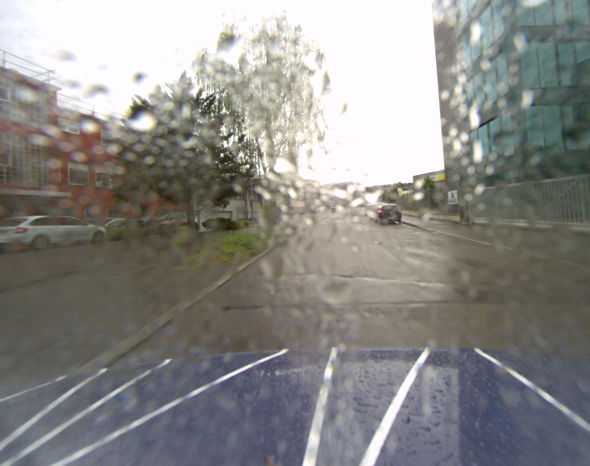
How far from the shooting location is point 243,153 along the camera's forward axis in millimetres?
16715

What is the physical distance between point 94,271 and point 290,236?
8630 millimetres

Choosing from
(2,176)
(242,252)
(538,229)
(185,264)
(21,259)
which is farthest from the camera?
(2,176)

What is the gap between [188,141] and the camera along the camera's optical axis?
13580 millimetres

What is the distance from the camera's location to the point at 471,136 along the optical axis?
20456mm

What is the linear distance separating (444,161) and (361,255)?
21172 mm

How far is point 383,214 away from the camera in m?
19.5

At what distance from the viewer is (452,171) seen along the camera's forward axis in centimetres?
2351

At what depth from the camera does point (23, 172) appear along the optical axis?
1748 centimetres

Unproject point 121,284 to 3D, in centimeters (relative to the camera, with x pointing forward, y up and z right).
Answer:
(692, -108, -372)

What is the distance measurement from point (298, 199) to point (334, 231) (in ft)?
170

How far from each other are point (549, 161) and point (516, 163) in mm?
1863

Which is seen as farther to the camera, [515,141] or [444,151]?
[444,151]

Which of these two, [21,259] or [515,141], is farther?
[515,141]

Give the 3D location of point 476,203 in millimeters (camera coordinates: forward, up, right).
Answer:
(14134, 1606, 10282)

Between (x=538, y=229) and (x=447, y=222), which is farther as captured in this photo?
(x=447, y=222)

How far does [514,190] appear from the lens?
36.5 ft

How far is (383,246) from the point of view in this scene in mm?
10562

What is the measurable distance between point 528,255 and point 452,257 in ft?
6.58

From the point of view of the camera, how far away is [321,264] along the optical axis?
7974 mm

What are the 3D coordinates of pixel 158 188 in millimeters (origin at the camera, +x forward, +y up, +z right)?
(12563, 1941, -5581)

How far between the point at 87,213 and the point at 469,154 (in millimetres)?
30234

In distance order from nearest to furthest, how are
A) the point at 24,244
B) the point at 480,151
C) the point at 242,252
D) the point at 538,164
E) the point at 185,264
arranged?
the point at 185,264 → the point at 242,252 → the point at 24,244 → the point at 538,164 → the point at 480,151
